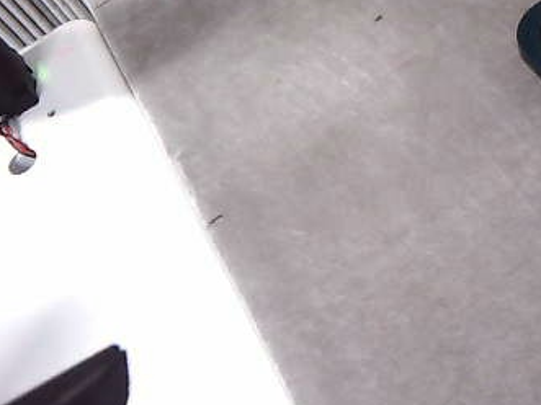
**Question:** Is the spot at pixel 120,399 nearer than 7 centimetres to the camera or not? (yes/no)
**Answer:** No.

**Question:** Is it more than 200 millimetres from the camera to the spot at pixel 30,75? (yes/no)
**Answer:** Yes.

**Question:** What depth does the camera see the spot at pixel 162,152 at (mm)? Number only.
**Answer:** 456

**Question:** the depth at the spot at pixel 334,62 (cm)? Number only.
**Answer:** 44.0

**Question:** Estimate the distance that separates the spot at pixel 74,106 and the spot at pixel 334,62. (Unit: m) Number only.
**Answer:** 0.177

